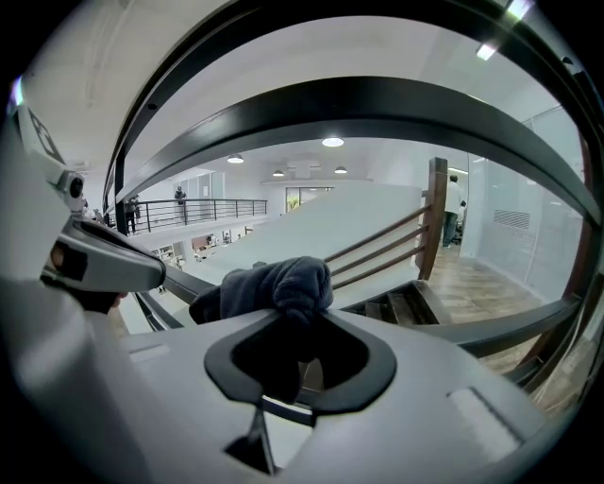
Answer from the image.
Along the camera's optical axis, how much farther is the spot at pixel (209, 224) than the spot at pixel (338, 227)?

3.21 m.

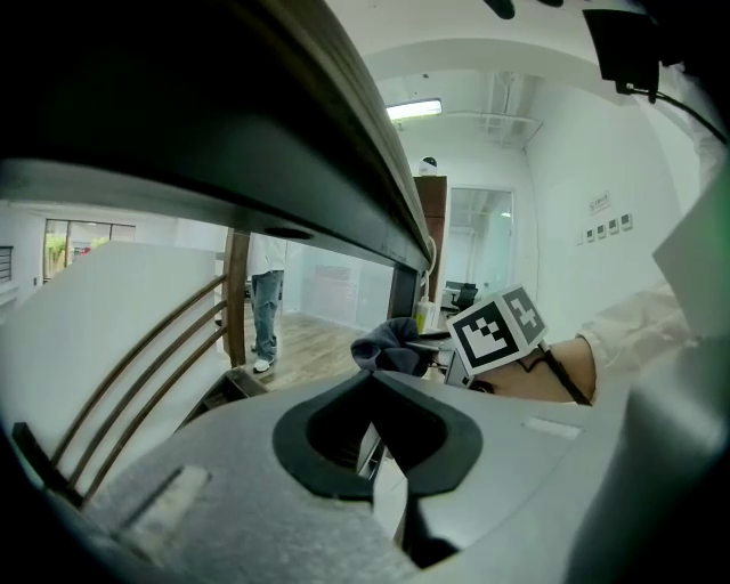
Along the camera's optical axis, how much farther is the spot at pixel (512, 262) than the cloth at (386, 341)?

1.61 m.

